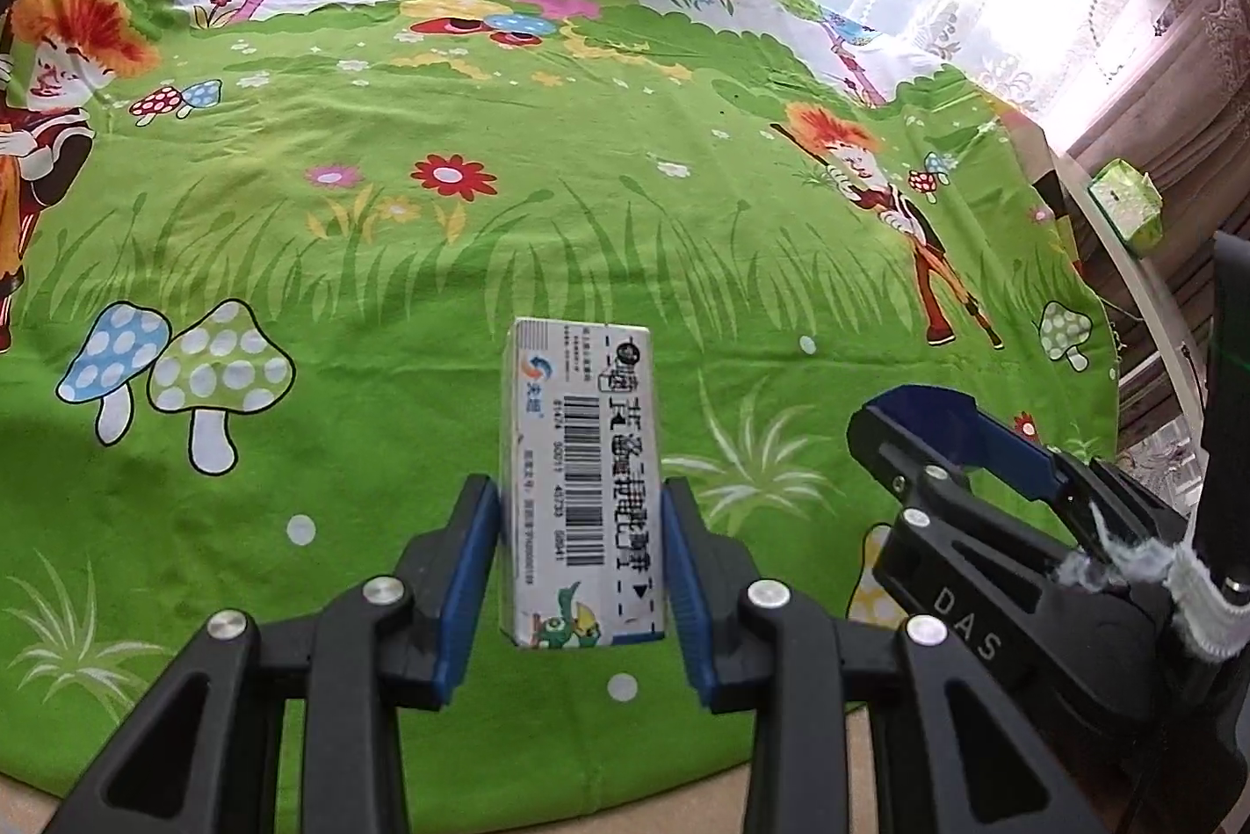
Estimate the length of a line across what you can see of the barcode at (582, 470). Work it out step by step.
Physical span: about 3.6 cm
Opposite edges: (580, 395), (585, 565)
Span in the image = sqrt((585 - 580)^2 + (565 - 395)^2) = 170 px
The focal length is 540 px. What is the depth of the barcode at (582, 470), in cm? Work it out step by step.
Distance = focal length * physical span / span in the image = 540 * 3.6 / 170 = 11.4 cm
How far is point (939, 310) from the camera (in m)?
0.313
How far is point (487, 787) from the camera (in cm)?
11.9
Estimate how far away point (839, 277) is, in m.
0.291
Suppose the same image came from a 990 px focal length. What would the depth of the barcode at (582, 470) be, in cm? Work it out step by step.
Distance = focal length * physical span / span in the image = 990 * 3.6 / 170 = 21.0 cm
